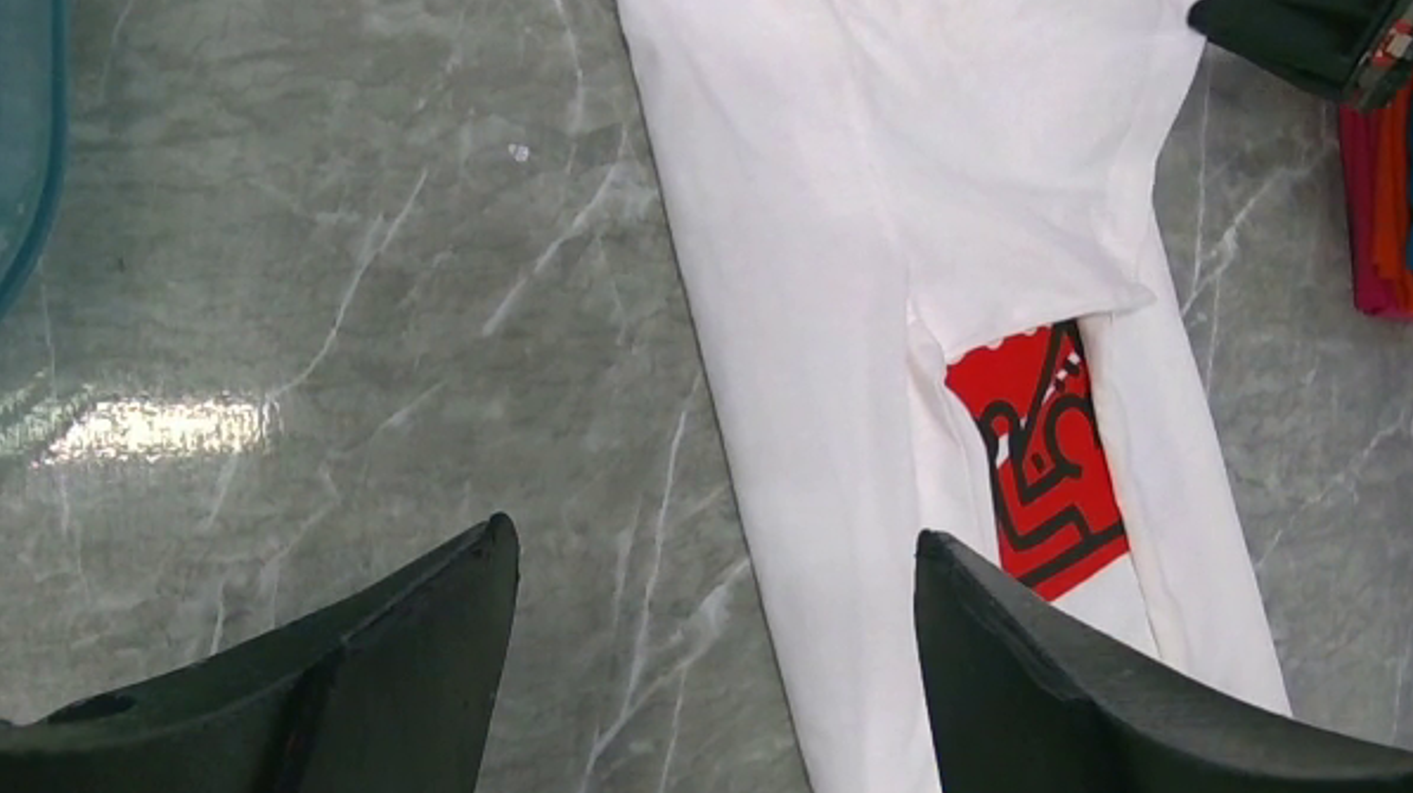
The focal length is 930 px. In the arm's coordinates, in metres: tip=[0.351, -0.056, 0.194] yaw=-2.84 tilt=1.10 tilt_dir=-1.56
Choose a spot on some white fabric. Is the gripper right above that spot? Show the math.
White fabric: at (912, 86)
Spot straight below the gripper: (463, 556)
Error right in the image ≈ 0.181 m
Error up in the image ≈ 0.210 m
Image right, in the arm's axes = (cos(yaw), sin(yaw)) = (cos(-2.84), sin(-2.84)) = (-0.955, -0.297)
Image up, in the arm's axes = (-sin(yaw), cos(yaw)) = (0.297, -0.955)
Move = error right × image right + error up × image up = 0.181 × (-0.955, -0.297) + 0.210 × (0.297, -0.955) = (-0.110, -0.254) m
Goal = tip + move = (0.351, -0.056) + (-0.110, -0.254) = (0.241, -0.310) m
Distance to move = √((-0.110)² + (-0.254)²) = 0.277 m
Lined up (within 0.02 m)? 0.277 ≥ 0.02, so no
